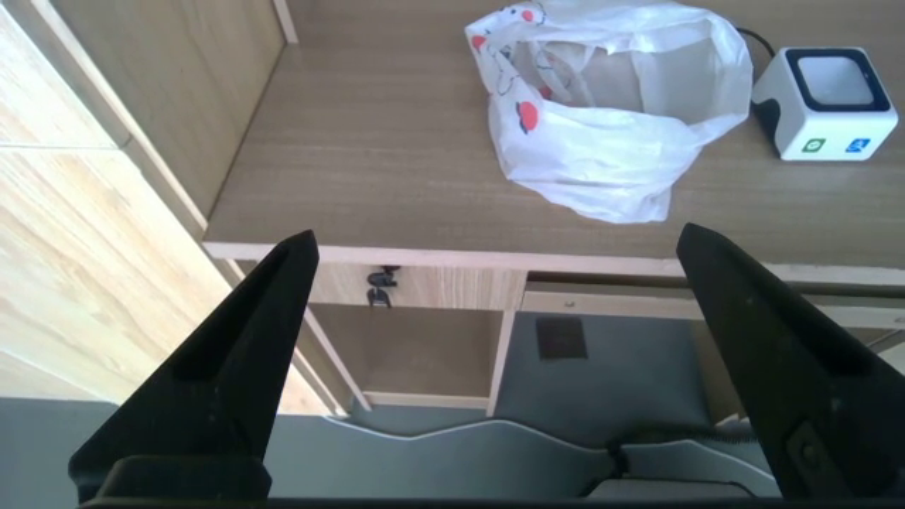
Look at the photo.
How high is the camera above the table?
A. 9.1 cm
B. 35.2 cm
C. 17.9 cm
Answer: B. 35.2 cm
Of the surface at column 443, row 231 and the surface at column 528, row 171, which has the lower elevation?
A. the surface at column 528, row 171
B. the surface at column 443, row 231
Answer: B. the surface at column 443, row 231
